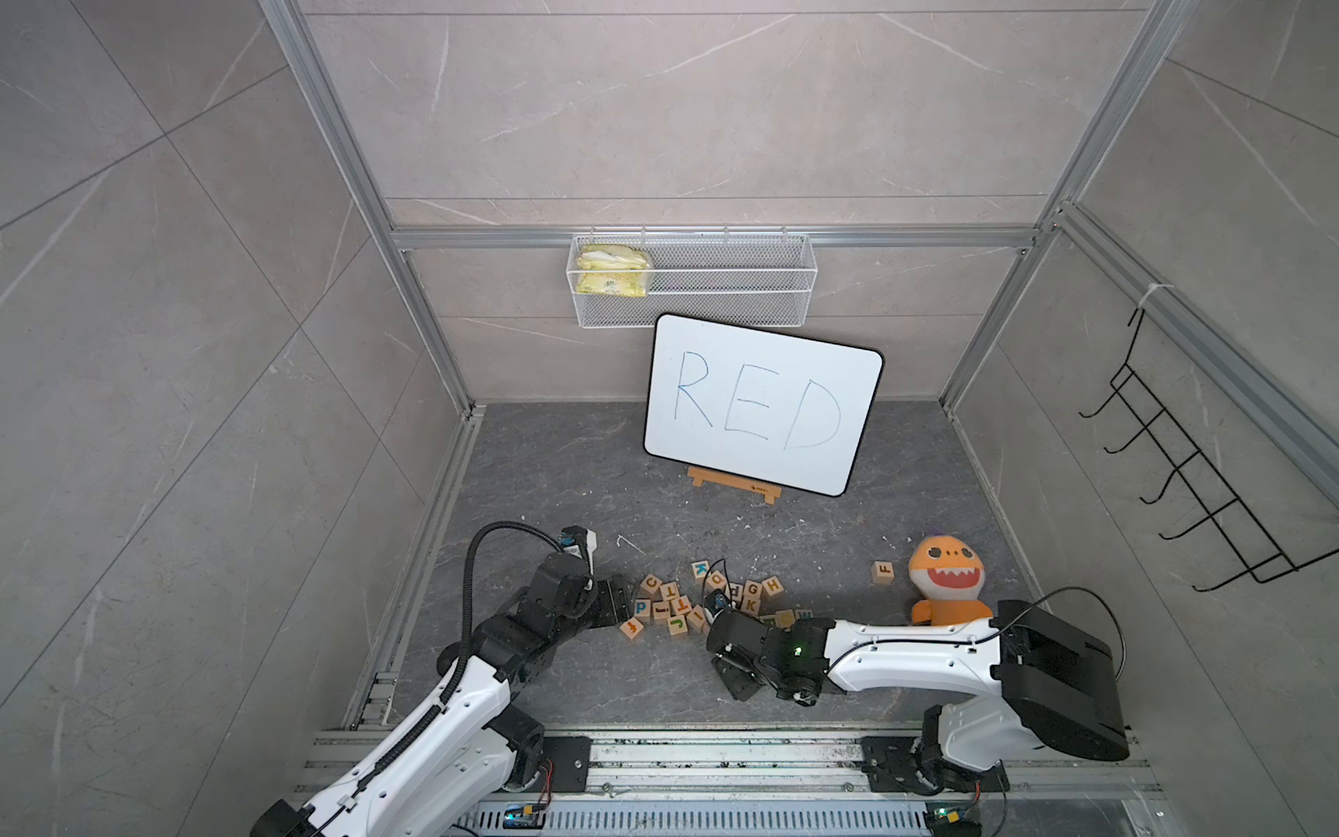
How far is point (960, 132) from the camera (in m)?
0.820
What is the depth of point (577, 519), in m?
1.032
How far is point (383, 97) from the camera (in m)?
0.777
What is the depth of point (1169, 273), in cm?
72.3
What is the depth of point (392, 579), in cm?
99.8
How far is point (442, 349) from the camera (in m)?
1.127
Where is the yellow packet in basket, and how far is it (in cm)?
(613, 271), 88.8 cm
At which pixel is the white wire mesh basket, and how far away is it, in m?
(623, 279), 0.888 m
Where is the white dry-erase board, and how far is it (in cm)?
(728, 398), 98.1 cm
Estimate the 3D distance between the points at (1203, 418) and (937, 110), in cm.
58.2
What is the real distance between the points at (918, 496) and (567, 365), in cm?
82.3
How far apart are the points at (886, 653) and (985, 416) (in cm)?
85.4
